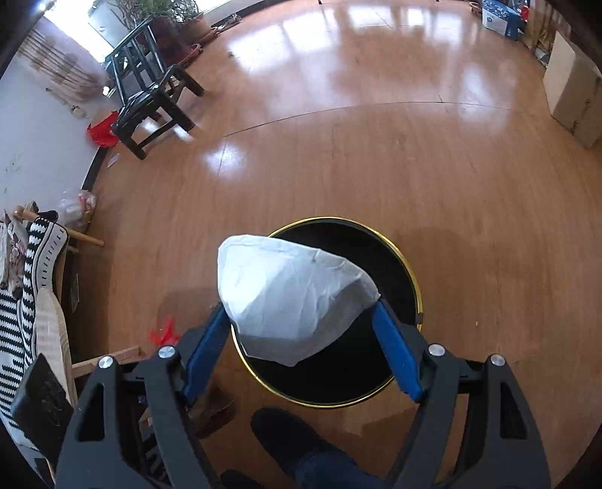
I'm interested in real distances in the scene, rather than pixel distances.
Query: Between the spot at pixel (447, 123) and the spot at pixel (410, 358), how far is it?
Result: The distance is about 31.1 inches.
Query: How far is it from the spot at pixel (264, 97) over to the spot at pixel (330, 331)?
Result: About 39.6 inches apart.
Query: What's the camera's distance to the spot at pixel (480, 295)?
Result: Maybe 16.7 inches.
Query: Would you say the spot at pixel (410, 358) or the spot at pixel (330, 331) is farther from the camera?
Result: The spot at pixel (330, 331), I'd say.
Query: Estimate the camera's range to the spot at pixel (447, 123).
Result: The camera is 22.2 inches from the spot at pixel (447, 123).
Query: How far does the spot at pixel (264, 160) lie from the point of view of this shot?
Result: I'd estimate 28.1 inches.
